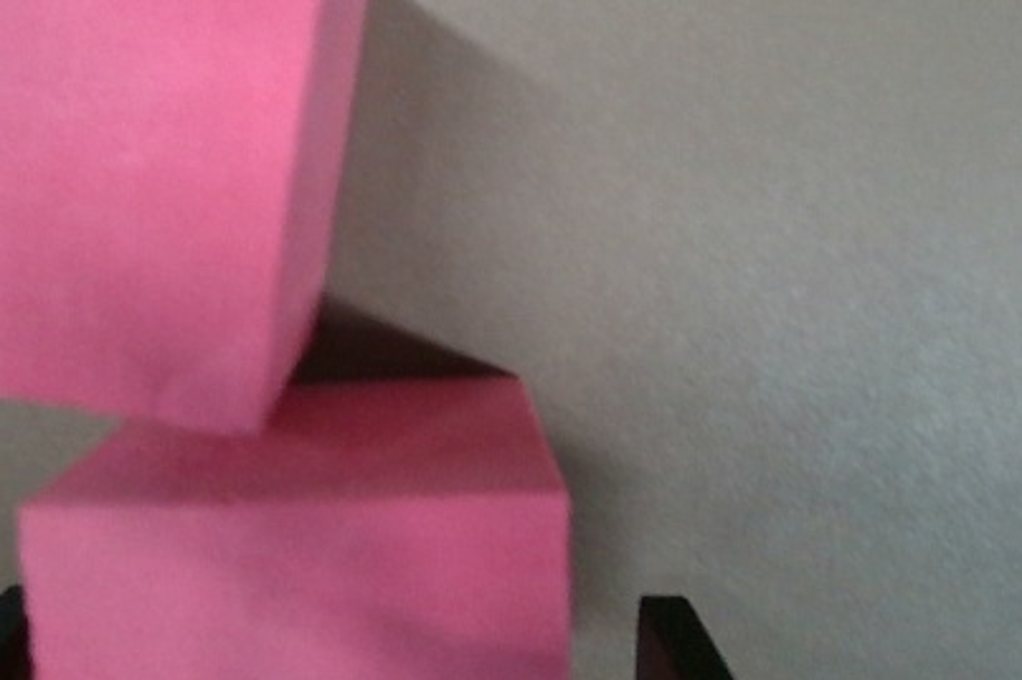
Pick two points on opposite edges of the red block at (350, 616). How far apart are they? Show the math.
Physical size ≈ 5.7 cm
Endpoints: (29, 616), (569, 616)
Size in pixels = 569 − 29 = 540 px
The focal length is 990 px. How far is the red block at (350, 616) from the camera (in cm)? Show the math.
Depth = focal length × physical size ÷ size in pixels = 990 × 5.7 ÷ 540 = 10.4 cm
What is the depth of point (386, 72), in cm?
15.9
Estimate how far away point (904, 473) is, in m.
0.165
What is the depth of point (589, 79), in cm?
15.8
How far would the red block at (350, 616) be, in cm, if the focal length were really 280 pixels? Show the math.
Depth = focal length × physical size ÷ size in pixels = 280 × 5.7 ÷ 540 = 3.0 cm
